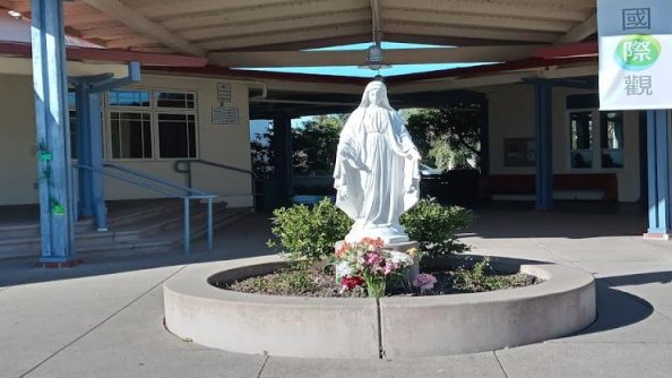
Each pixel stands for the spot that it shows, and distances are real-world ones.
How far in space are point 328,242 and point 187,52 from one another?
31.9 ft

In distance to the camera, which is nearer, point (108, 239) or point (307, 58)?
point (108, 239)

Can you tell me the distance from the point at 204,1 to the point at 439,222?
664cm

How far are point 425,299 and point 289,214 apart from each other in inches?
86.5

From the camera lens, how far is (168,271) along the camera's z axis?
9.31m

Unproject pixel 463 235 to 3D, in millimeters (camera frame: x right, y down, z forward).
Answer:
(2165, 796, 12648)

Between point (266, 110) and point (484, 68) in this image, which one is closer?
point (484, 68)

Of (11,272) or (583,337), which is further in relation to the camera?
(11,272)

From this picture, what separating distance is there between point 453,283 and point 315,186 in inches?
828

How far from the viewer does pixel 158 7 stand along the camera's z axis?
39.8 ft

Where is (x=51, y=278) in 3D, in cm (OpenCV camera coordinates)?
(-329, 104, 888)

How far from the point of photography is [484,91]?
21.0m

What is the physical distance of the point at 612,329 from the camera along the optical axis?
5880 millimetres

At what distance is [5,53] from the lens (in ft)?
35.3

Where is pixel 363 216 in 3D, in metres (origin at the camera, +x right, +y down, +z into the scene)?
(0.25, 0.24, 6.62)

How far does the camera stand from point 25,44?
10.9 meters

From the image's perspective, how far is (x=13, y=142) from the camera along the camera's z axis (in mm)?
14914

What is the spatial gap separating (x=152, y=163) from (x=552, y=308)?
12.6 meters

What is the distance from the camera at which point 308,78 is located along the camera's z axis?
18.5 metres

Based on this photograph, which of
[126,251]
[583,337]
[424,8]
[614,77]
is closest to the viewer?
[583,337]

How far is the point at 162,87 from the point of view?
1682cm

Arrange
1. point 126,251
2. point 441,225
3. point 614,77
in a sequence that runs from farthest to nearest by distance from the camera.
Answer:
1. point 126,251
2. point 614,77
3. point 441,225

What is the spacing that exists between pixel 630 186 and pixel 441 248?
13903 millimetres
